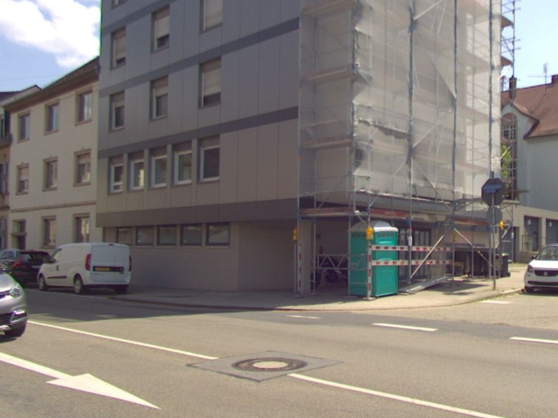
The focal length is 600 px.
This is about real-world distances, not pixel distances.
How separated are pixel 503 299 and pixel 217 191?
1045cm

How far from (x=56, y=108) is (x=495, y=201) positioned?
2481 cm

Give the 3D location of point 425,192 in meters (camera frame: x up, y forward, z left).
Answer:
(0.57, 20.63, -5.20)

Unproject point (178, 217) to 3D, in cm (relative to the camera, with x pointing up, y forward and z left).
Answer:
(-35, 2347, 379)

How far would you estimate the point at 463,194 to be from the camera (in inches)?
809

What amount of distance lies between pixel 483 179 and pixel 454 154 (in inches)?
83.7

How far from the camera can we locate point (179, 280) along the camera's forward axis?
24.0 m

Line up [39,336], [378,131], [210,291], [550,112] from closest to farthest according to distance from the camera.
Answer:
[39,336]
[378,131]
[210,291]
[550,112]

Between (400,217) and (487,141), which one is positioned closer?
(400,217)

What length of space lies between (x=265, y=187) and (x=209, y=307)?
5.10 m

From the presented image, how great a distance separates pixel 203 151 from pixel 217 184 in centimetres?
190

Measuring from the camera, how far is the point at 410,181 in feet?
65.5

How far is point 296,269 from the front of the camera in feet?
58.7

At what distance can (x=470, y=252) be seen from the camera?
75.9 feet

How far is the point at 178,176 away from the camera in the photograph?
24190 mm

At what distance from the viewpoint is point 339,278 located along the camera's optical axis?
20.5m

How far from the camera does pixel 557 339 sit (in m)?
9.26

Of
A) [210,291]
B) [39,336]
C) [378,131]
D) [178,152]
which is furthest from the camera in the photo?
[178,152]

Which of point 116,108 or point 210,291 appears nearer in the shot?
point 210,291

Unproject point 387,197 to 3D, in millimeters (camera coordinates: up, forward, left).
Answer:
(354, 19068, -3534)

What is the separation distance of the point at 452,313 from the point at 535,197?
36.0 metres

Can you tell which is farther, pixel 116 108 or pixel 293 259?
pixel 116 108

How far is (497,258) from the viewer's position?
22.6 m
